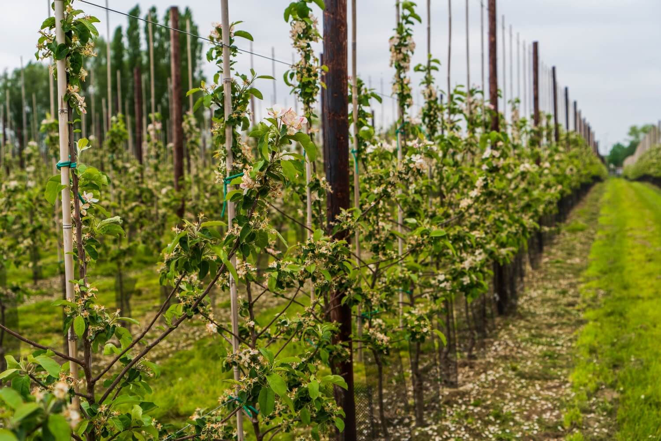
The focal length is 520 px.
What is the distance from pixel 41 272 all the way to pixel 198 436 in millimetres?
10175

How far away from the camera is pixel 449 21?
6309 millimetres

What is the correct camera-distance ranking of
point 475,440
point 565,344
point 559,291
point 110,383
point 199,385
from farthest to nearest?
point 559,291, point 565,344, point 199,385, point 475,440, point 110,383

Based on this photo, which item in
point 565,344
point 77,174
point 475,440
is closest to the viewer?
point 77,174

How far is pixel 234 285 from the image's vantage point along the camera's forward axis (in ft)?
8.01

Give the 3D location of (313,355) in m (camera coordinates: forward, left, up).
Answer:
(2.87, 0.09, -0.74)

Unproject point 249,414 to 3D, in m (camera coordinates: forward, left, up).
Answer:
(2.67, 0.41, -0.99)

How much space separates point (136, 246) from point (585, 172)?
18.0 meters

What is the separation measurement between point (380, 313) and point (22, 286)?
4072 millimetres

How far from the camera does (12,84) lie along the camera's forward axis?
40.6m

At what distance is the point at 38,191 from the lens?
7168mm

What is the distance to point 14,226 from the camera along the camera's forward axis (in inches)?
287

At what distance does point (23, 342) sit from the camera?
667 cm

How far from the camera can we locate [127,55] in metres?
38.6

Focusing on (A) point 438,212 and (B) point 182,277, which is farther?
(A) point 438,212

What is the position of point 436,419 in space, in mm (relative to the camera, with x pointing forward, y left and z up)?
(4660, -946, -1769)

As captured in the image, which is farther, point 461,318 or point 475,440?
point 461,318

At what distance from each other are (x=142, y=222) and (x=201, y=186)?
255 cm

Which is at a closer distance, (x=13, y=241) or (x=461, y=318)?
(x=13, y=241)

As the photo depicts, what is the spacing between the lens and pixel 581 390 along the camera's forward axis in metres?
5.15

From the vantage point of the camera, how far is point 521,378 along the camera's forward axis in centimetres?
561

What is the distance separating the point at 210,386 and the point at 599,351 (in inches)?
177

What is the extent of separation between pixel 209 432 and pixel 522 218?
6.05 m
